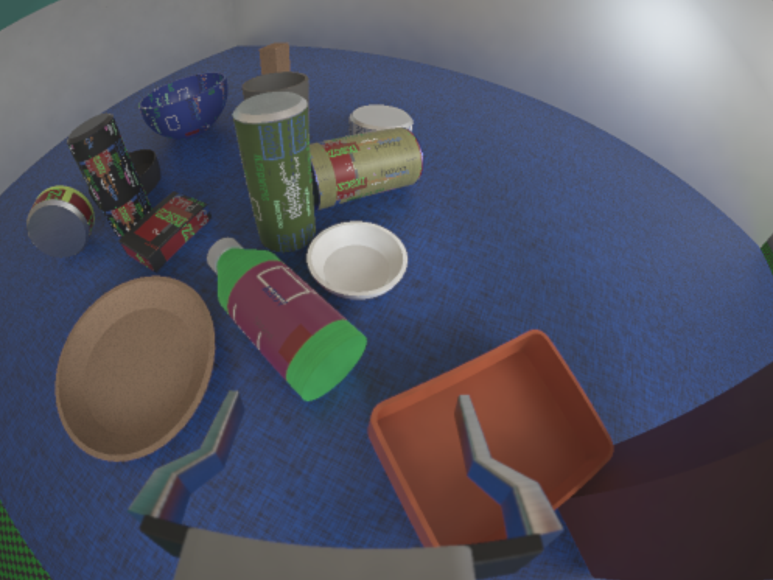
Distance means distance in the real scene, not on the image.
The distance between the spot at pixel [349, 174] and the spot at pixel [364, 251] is 2.9 inches.
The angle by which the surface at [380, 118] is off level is 1°.
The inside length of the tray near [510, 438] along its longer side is 5.4 inches.
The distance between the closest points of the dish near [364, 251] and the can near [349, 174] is 1.2 inches.
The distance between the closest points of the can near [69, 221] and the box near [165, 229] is 2.2 inches.
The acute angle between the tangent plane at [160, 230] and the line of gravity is 89°.
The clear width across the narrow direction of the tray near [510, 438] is 4.2 inches.
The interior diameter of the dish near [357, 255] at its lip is 2.9 inches.
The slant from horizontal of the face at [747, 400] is 90°.
